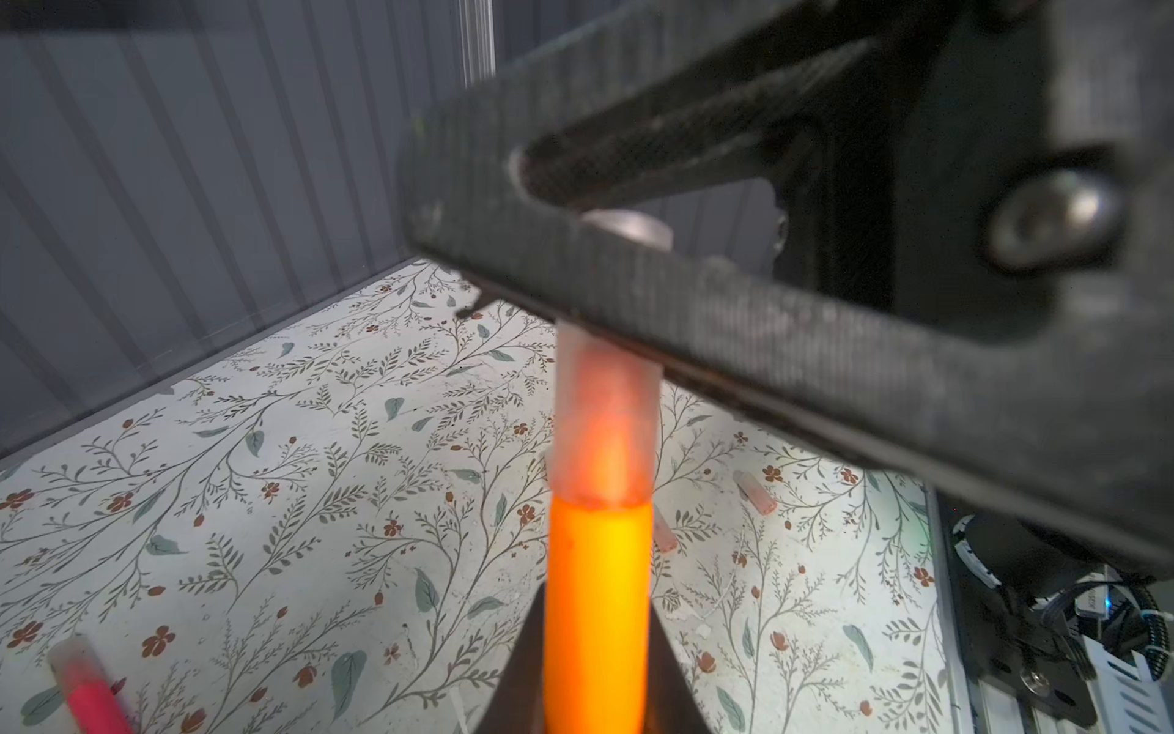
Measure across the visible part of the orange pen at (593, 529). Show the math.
True span ≈ 1.4 cm
Endpoints: (550, 527), (651, 532)
Apparent span = √((651 - 550)² + (532 - 527)²) = 101 px
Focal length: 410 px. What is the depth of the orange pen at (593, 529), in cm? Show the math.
Depth = focal length · true span / apparent span = 410 · 1.4 / 101 = 5.7 cm
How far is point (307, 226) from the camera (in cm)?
53.1
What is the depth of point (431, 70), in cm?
60.8
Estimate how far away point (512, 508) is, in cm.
35.1
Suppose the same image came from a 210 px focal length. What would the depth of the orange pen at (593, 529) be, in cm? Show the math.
Depth = focal length · true span / apparent span = 210 · 1.4 / 101 = 2.9 cm
